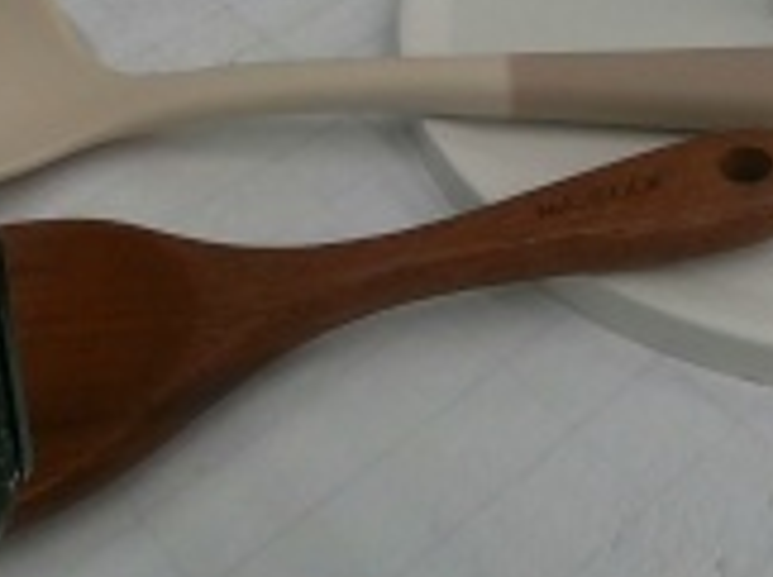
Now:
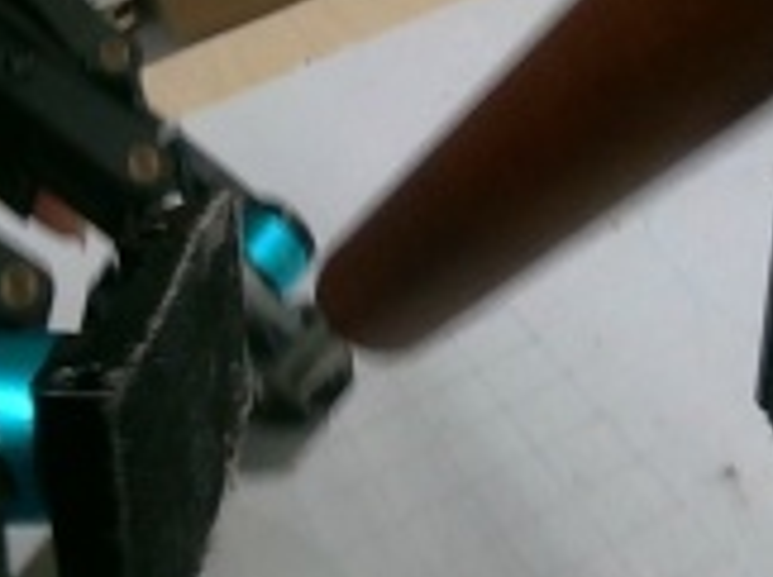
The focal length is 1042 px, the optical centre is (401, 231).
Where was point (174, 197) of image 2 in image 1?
moved
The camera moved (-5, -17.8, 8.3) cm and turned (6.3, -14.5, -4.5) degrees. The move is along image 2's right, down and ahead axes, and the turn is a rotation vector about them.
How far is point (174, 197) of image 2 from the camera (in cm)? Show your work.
In image 1: it moved, so can't triangulate
Estimated depth ≈ 17.2 cm
